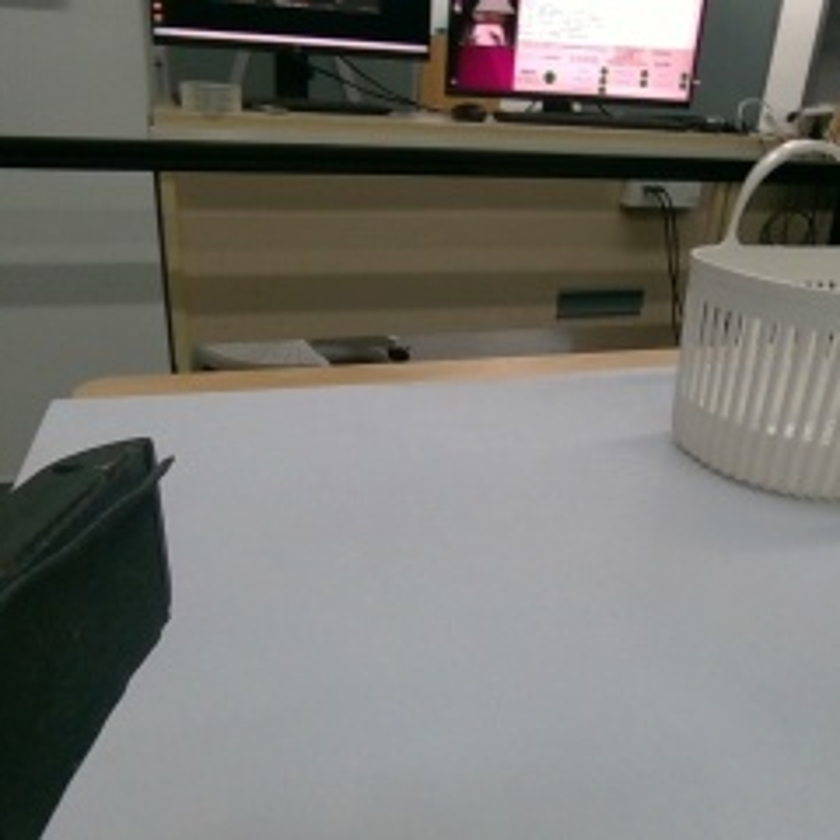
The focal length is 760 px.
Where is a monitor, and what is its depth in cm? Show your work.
Location: (565, 54)
Endpoints: (449, 54), (698, 54)
Apparent size = 698 − 449 = 249 px
True size ≈ 60.3 cm
Depth = focal length × true size / apparent size = 760 × 60.3 / 249 = 184.0 cm
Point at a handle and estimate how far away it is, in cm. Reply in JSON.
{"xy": [799, 148], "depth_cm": 38.5}
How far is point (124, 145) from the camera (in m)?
1.017
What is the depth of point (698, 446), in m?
0.381
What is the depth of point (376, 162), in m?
1.114
